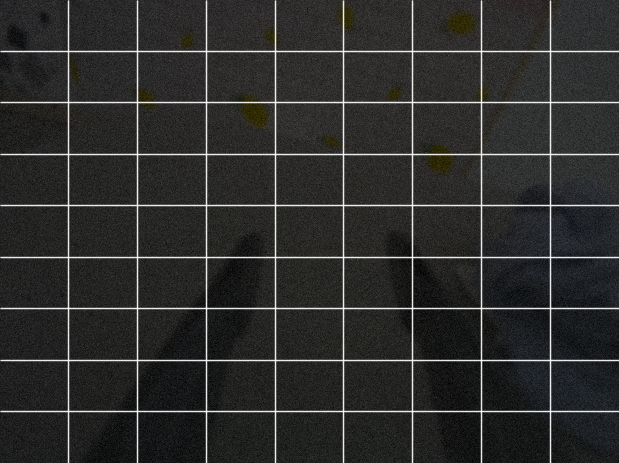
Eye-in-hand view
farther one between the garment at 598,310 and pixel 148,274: Pixel 148,274
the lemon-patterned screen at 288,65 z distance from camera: 841 mm
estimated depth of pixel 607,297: 160 mm
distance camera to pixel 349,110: 895 mm
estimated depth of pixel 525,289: 206 mm
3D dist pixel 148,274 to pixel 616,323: 282 mm
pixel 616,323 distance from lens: 163 mm
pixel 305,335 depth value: 204 mm
